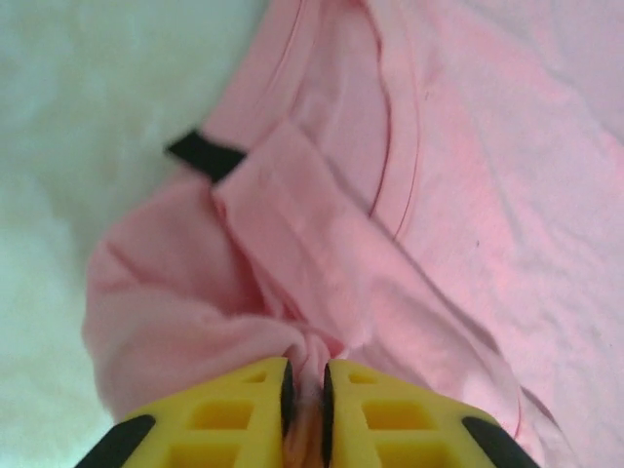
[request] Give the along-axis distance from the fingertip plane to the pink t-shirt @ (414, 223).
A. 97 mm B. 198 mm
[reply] A.
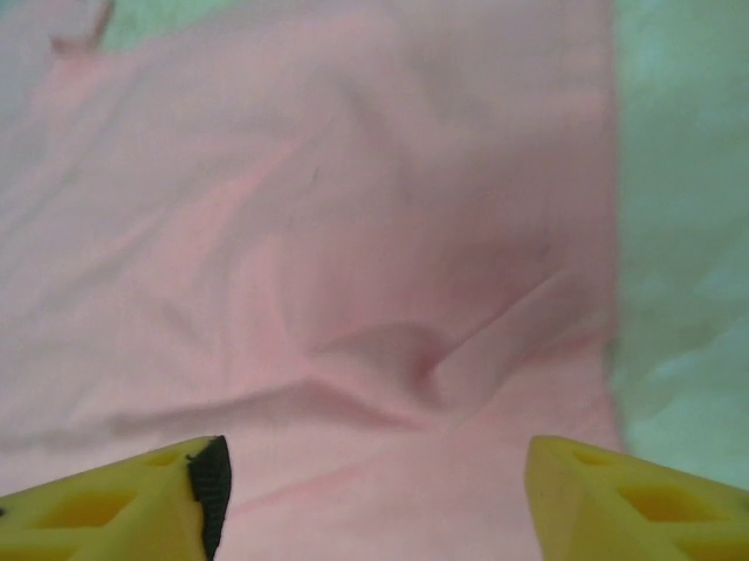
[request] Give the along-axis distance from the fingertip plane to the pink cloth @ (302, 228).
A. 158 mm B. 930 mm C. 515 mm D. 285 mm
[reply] A.
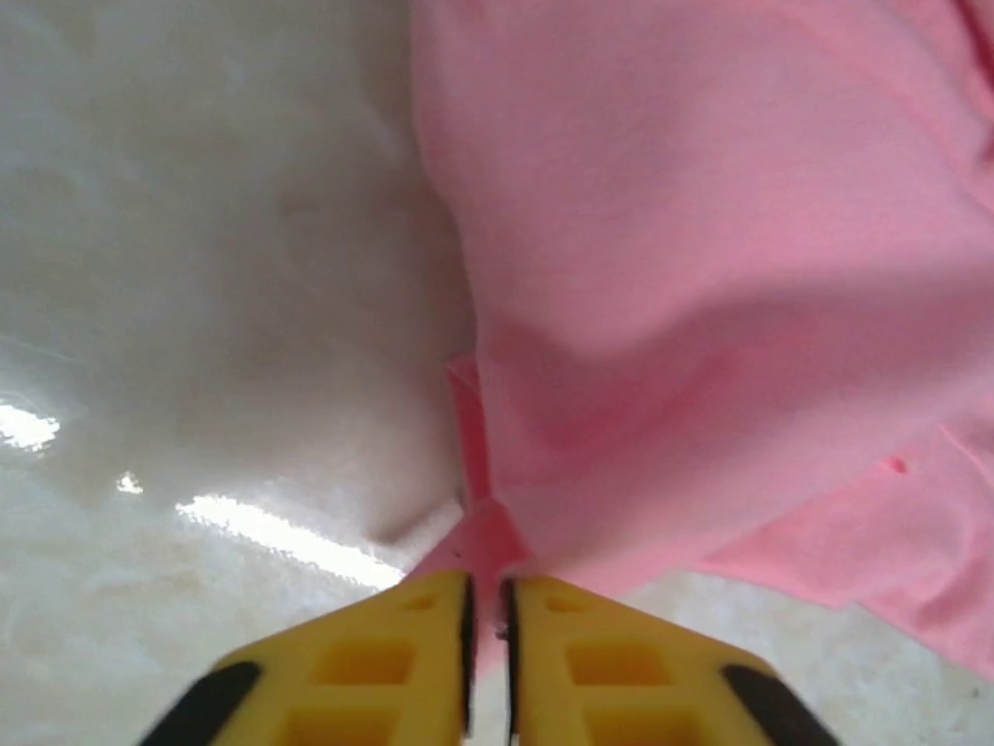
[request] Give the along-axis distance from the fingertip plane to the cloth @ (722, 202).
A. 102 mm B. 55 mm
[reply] B.
